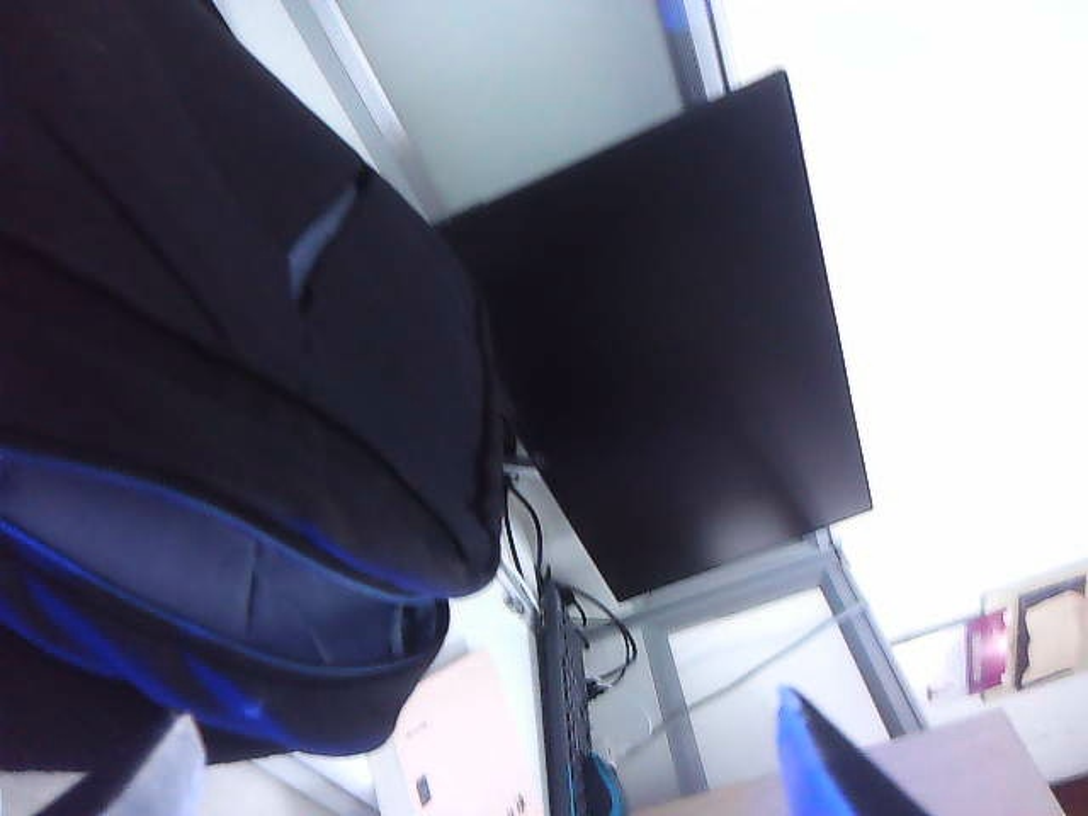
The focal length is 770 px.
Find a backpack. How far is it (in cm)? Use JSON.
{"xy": [221, 390], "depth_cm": 23.9}
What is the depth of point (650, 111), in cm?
67.0
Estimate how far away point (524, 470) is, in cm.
86.6
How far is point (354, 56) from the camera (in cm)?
60.9
